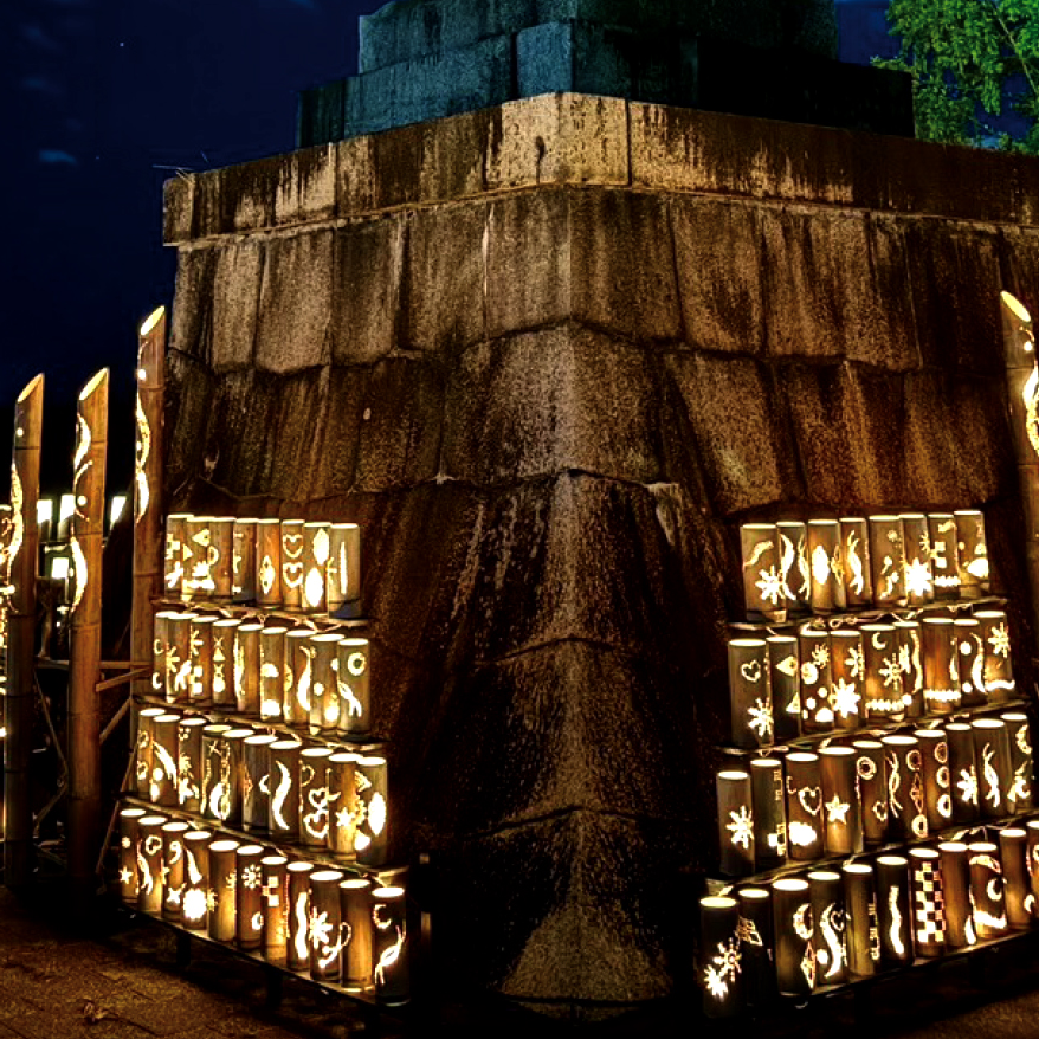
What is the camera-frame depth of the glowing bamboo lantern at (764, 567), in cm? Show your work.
Edge pixels: (759, 523), (768, 621)
Real span across the view ≈ 32.3 cm
Span in pixels = √((768 − 759)² + (621 − 523)²) = 98 px
Focal length ≈ 1300 px
Distance = focal length × real span ÷ span in pixels = 1300 × 32.3 ÷ 98 = 428.5 cm
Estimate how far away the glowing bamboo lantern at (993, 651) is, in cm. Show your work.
Edge pixels: (990, 609), (1001, 703)
Real span across the view ≈ 33.3 cm
Span in pixels = √((1001 − 990)² + (703 − 609)²) = 95 px
Distance = focal length × real span ÷ span in pixels = 1300 × 33.3 ÷ 95 = 455.7 cm
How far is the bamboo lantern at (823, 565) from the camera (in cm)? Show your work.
Edge pixels: (823, 518), (827, 613)
Real span across the view ≈ 31.8 cm
Span in pixels = √((827 − 823)² + (613 − 518)²) = 95 px
Distance = focal length × real span ÷ span in pixels = 1300 × 31.8 ÷ 95 = 435.2 cm
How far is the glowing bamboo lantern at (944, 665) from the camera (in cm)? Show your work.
Edge pixels: (938, 617), (943, 713)
Real span across the view ≈ 33.4 cm
Span in pixels = √((943 − 938)² + (713 − 617)²) = 96 px
Distance = focal length × real span ÷ span in pixels = 1300 × 33.4 ÷ 96 = 452.3 cm
